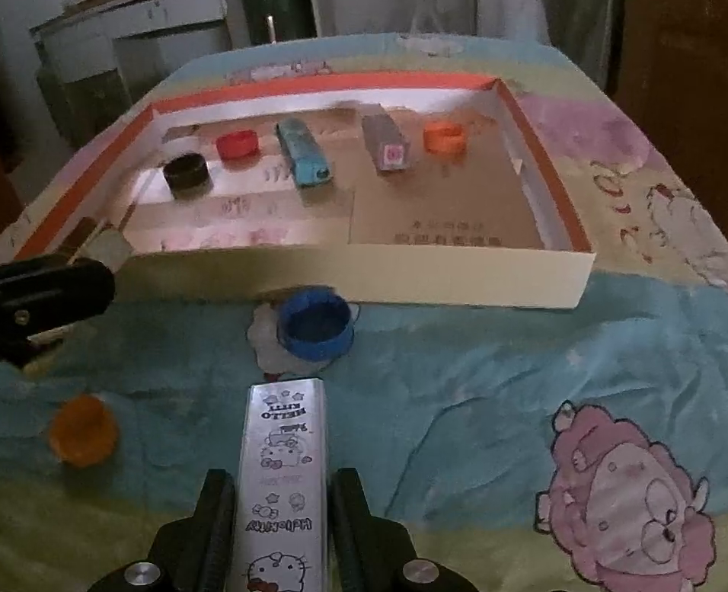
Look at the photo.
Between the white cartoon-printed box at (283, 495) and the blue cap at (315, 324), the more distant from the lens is the blue cap.
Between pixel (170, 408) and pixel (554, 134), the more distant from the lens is pixel (554, 134).
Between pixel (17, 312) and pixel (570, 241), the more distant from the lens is pixel (570, 241).
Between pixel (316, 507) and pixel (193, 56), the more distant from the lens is pixel (193, 56).
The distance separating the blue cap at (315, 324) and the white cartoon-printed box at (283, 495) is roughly 0.094 metres.
